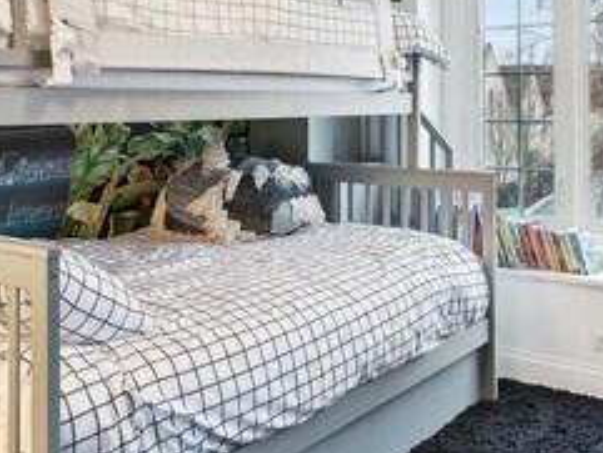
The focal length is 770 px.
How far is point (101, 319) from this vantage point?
1.86 metres

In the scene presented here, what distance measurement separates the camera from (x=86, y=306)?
1.82 metres

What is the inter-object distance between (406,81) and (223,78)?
3.37 feet

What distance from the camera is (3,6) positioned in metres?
1.87

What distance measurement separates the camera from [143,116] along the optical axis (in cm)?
217

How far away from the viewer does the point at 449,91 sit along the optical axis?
374cm

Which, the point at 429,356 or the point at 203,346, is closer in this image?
the point at 203,346

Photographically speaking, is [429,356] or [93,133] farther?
[93,133]

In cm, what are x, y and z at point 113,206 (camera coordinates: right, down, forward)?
(-77, -10, 346)

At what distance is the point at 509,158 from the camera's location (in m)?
3.64

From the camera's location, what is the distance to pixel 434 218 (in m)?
3.35

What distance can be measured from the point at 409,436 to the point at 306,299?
2.56 feet

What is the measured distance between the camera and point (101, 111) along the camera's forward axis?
208 centimetres

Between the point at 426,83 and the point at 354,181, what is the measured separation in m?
0.65

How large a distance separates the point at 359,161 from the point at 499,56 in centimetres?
86

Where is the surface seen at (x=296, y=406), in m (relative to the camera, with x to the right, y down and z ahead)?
(0.00, 0.46, 2.13)

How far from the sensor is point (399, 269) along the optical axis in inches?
105

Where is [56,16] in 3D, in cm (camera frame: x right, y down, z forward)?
(-57, -50, 188)

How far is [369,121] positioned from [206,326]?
1.95 m

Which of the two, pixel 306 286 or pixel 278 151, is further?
pixel 278 151

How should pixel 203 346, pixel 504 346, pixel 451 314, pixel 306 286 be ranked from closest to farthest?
pixel 203 346
pixel 306 286
pixel 451 314
pixel 504 346

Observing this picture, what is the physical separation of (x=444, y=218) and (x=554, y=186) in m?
0.62

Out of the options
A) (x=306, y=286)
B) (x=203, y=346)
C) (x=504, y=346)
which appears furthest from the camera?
(x=504, y=346)
